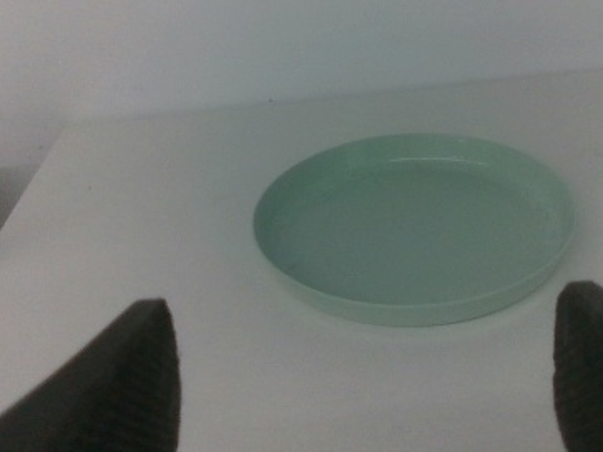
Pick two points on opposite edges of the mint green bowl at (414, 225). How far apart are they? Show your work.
Physical span ≈ 18.5 cm
Edges: (254, 230), (570, 230)
Span in pixels = 570 − 254 = 316 px
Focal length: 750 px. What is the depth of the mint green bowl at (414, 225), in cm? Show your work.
Distance = focal length × physical span / span in pixels = 750 × 18.5 / 316 = 43.9 cm
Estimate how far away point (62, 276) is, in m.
0.452
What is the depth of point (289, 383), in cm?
35.3
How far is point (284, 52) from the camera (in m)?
0.645
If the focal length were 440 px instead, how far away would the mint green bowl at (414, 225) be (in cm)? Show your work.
Distance = focal length × physical span / span in pixels = 440 × 18.5 / 316 = 25.8 cm
